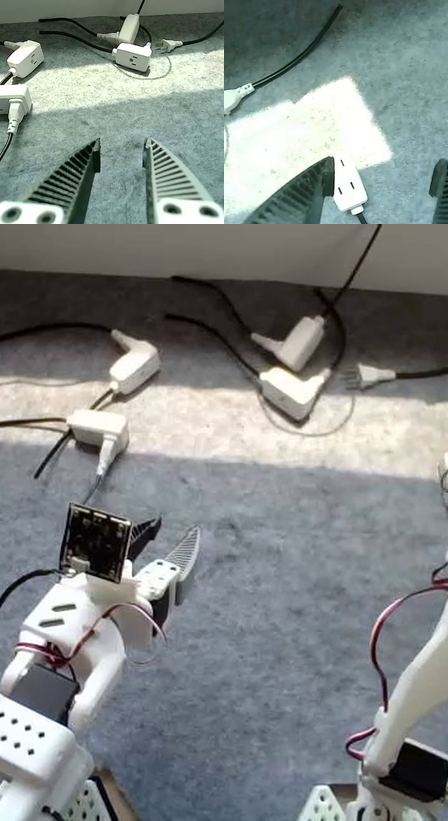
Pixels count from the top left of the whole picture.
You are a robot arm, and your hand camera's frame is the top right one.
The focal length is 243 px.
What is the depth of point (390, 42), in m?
0.263
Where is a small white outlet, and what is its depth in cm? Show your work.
Pixel: (349, 185)
Opposite edges: (349, 209), (351, 162)
Span in the image = √((351 - 349)² + (209 - 162)²) = 47 px
True span ≈ 4.3 cm
Depth = focal length · true span / span in the image = 243 · 4.3 / 47 = 22.2 cm
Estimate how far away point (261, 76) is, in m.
0.260
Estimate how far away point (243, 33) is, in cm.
26.8
